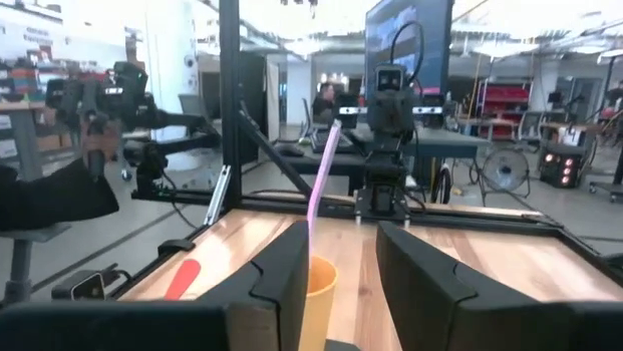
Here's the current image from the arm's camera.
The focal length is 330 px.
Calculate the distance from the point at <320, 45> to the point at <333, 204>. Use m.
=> Approx. 4.332 m.
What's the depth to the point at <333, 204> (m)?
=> Approx. 0.771 m.
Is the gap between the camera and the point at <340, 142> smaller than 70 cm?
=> No.
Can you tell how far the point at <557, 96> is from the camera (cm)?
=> Approx. 468.5 cm.
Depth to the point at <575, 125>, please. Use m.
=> Approx. 4.334 m.
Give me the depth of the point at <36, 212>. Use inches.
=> Approx. 20.0 in.
